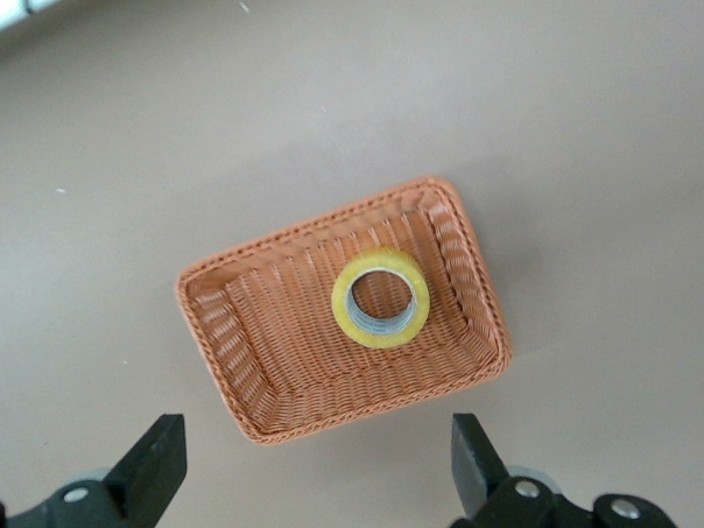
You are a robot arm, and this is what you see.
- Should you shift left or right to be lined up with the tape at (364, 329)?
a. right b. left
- a.
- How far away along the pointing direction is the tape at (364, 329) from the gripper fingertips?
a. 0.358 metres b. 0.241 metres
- a.
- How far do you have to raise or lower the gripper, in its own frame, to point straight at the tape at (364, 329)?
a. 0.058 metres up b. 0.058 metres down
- b.
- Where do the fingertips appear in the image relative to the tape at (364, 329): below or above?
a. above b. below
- b.
